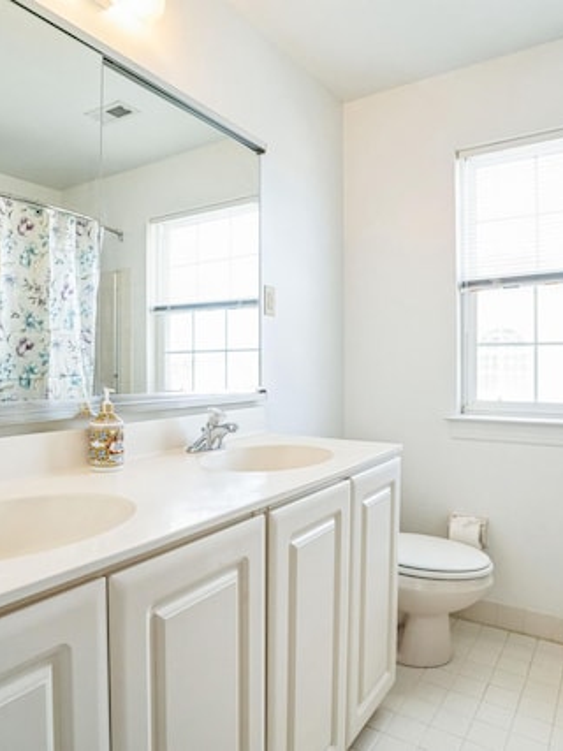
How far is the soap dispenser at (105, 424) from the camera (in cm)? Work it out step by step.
Endpoints: (106, 387), (106, 469)
True span ≈ 19.9 cm
Span in pixels = 469 - 387 = 82 px
Focal length ≈ 490 px
Depth = focal length · true span / span in pixels = 490 · 19.9 / 82 = 118.9 cm
